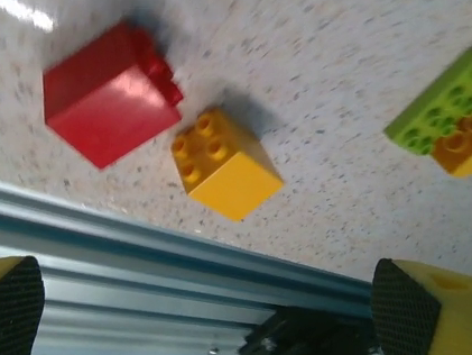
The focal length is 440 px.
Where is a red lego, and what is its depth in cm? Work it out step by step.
Pixel: (111, 107)
Edge pixels: (54, 132), (165, 61)
Span in pixels = √((165 - 54)² + (132 - 61)²) = 132 px
Physical span ≈ 4.6 cm
Depth = focal length · physical span / span in pixels = 440 · 4.6 / 132 = 15.3 cm
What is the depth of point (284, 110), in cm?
22.0
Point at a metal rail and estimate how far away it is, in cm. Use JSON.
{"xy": [66, 222], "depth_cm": 24.0}
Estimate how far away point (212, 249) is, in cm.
29.2
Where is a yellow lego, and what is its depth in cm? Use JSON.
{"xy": [225, 165], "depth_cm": 18.6}
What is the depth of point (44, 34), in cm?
16.0
